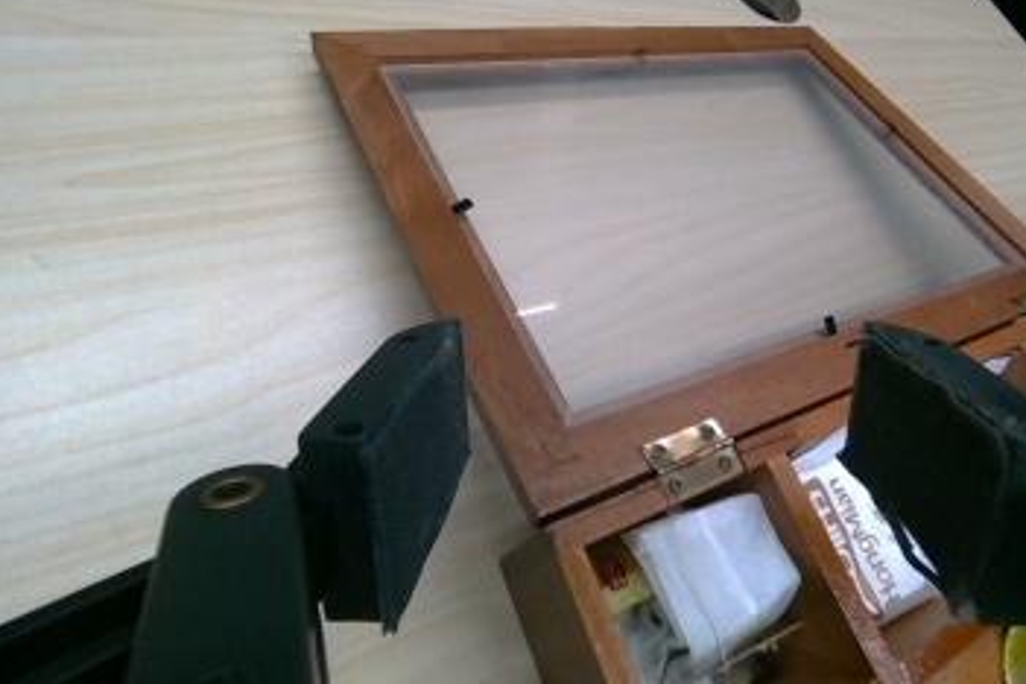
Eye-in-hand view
Would the test x > width / 2 evaluate to true for the metal latch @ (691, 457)?
Yes
To move the metal latch to the centre of the picture, should it be slid left or right?
Left
Compared with panning left, does panning the camera right carry less or more chance of the box @ (673, 203) blocking the middle of the view?
More
